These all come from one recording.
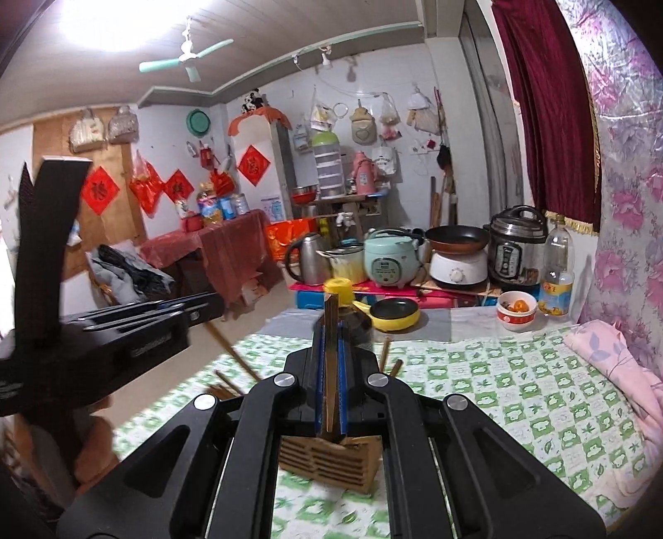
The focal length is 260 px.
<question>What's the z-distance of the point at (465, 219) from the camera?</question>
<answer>In camera coordinates, the point at (465, 219) has a depth of 2.0 m.</answer>
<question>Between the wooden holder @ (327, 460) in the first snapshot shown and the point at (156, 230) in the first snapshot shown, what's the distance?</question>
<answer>The distance separating the wooden holder @ (327, 460) in the first snapshot shown and the point at (156, 230) in the first snapshot shown is roughly 2.6 m.</answer>
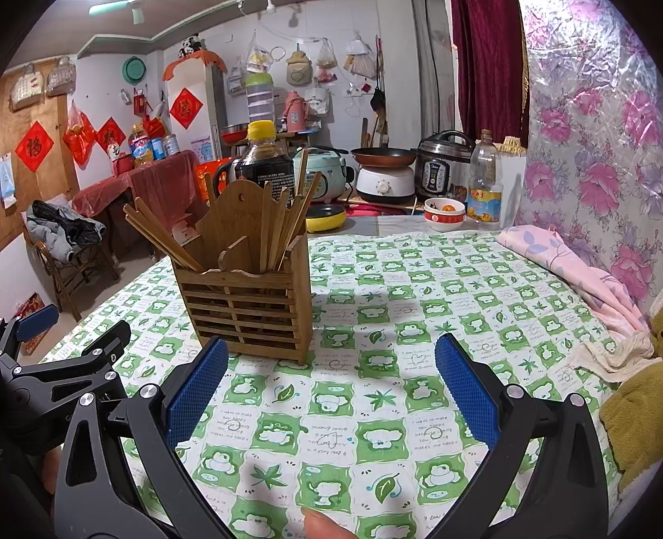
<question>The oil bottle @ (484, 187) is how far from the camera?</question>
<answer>The depth of the oil bottle @ (484, 187) is 0.6 m.</answer>
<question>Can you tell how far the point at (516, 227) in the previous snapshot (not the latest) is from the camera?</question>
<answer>The depth of the point at (516, 227) in the previous snapshot (not the latest) is 0.7 m.</answer>
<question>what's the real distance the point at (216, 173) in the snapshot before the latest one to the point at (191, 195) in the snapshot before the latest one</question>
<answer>Going straight from the point at (216, 173) in the snapshot before the latest one to the point at (191, 195) in the snapshot before the latest one covers 0.4 m.</answer>
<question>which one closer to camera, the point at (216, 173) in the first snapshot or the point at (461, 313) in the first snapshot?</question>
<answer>Comparing the point at (216, 173) in the first snapshot and the point at (461, 313) in the first snapshot, the smaller distance from the camera belongs to the point at (461, 313) in the first snapshot.</answer>
